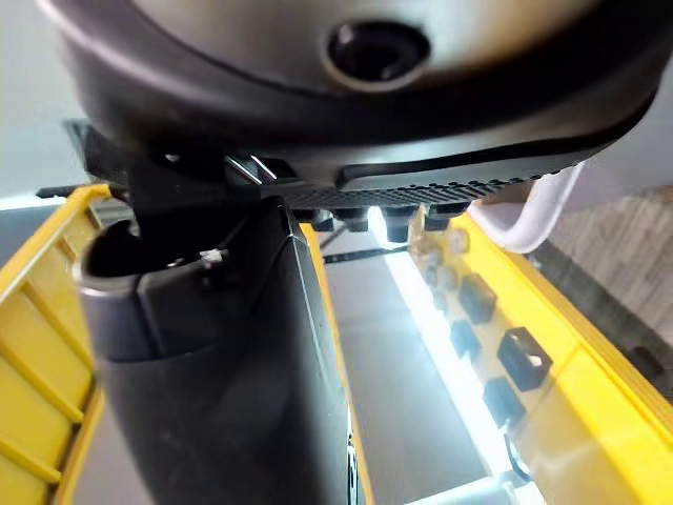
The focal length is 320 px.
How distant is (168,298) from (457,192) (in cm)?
7.4

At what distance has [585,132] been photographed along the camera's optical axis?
0.060m

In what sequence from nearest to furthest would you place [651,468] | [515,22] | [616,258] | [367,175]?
1. [515,22]
2. [367,175]
3. [651,468]
4. [616,258]

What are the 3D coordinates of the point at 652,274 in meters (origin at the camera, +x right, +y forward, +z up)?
(0.709, 0.718, -0.034)

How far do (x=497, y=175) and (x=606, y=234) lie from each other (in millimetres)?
984

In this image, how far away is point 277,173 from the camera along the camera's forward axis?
66 millimetres

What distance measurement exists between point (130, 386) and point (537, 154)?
85mm

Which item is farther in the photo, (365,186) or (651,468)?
(651,468)

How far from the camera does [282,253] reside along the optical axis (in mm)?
66

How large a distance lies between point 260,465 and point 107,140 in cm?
6.9

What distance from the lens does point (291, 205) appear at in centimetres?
9.1

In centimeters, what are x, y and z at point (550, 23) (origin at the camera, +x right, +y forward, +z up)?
(3.1, 4.7, 3.5)

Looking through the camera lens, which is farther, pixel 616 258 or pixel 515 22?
pixel 616 258

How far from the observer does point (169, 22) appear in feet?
0.149

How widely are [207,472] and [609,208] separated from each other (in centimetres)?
103.3

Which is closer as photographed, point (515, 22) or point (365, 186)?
point (515, 22)

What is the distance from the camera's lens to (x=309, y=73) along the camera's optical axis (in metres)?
0.049

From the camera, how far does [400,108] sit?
0.054 metres

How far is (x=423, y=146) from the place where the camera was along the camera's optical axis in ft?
0.193

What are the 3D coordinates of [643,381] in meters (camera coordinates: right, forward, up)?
(0.543, 0.566, -0.221)

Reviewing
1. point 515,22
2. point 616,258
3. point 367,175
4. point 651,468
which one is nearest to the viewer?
point 515,22

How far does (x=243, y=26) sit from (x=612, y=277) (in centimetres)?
104.7

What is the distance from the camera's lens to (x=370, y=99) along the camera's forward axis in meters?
0.052
